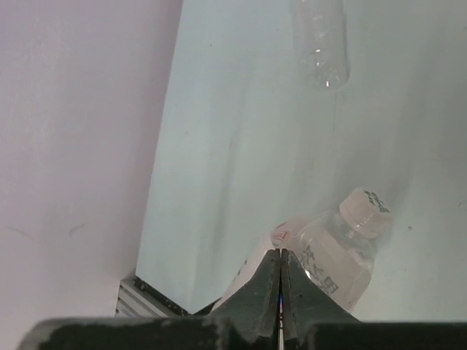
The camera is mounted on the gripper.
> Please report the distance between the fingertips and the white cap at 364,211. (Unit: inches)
3.7 inches
